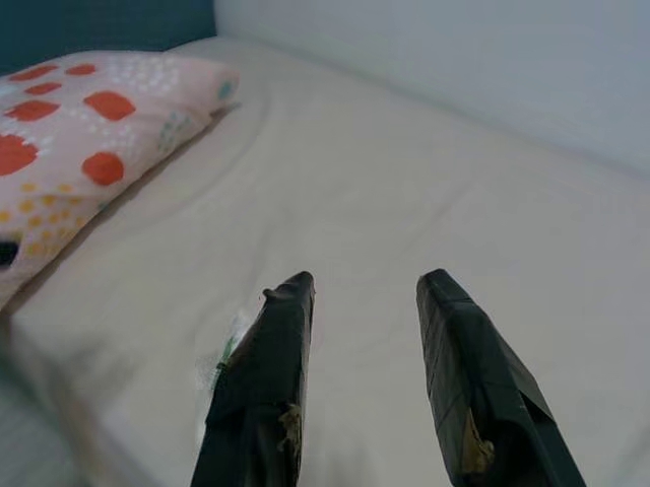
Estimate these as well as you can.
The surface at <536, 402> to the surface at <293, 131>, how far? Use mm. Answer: ~768 millimeters
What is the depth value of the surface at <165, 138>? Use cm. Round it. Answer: Around 66 centimeters.
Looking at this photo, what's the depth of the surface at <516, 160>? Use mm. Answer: The depth is 772 millimeters.
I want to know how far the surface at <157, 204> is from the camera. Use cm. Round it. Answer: The camera is 63 centimeters from the surface at <157, 204>.
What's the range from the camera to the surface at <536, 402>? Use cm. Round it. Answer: Around 6 centimeters.
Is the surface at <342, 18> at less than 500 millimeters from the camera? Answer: no
